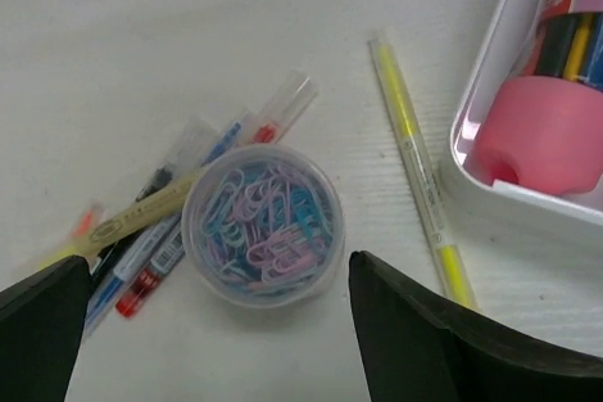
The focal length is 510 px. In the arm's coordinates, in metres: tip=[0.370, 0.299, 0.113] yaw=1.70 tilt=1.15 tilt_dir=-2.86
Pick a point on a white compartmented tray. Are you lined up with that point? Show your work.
White compartmented tray: pixel (602, 217)
Where the gripper would land, going straight down: (255, 276)
Gap right in the picture ≈ 0.113 m
Gap up in the picture ≈ 0.014 m
Picture right, in the arm's axes = (cos(yaw), sin(yaw)) = (cos(1.70), sin(1.70)) = (-0.129, 0.992)
Picture up, in the arm's axes = (-sin(yaw), cos(yaw)) = (-0.992, -0.129)
Move = gap right × picture right + gap up × picture up = 0.113 × (-0.129, 0.992) + 0.014 × (-0.992, -0.129) = (-0.028, 0.110) m
Target = tip + move = (0.370, 0.299) + (-0.028, 0.110) = (0.342, 0.409) m
Distance to move = √((-0.028)² + 0.110²) = 0.114 m
Lined up (within 0.02 m)? 0.114 ≥ 0.02, so no
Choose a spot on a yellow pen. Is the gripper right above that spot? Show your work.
Yellow pen: pixel (400, 108)
Where the gripper would land, going straight down: (255, 276)
Gap right in the picture ≈ 0.057 m
Gap up in the picture ≈ 0.072 m
Picture right, in the arm's axes = (cos(yaw), sin(yaw)) = (cos(1.70), sin(1.70)) = (-0.129, 0.992)
Picture up, in the arm's axes = (-sin(yaw), cos(yaw)) = (-0.992, -0.129)
Move = gap right × picture right + gap up × picture up = 0.057 × (-0.129, 0.992) + 0.072 × (-0.992, -0.129) = (-0.079, 0.047) m
Target = tip + move = (0.370, 0.299) + (-0.079, 0.047) = (0.291, 0.346) m
Distance to move = √((-0.079)² + 0.047²) = 0.092 m
Lined up (within 0.02 m)? 0.092 ≥ 0.02, so no
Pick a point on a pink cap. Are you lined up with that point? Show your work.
Pink cap: pixel (548, 134)
Where the gripper would land, going straight down: (255, 276)
Gap right in the picture ≈ 0.101 m
Gap up in the picture ≈ 0.042 m
Picture right, in the arm's axes = (cos(yaw), sin(yaw)) = (cos(1.70), sin(1.70)) = (-0.129, 0.992)
Picture up, in the arm's axes = (-sin(yaw), cos(yaw)) = (-0.992, -0.129)
Move = gap right × picture right + gap up × picture up = 0.101 × (-0.129, 0.992) + 0.042 × (-0.992, -0.129) = (-0.055, 0.095) m
Target = tip + move = (0.370, 0.299) + (-0.055, 0.095) = (0.315, 0.394) m
Distance to move = √((-0.055)² + 0.095²) = 0.110 m
Lined up (within 0.02 m)? 0.110 ≥ 0.02, so no
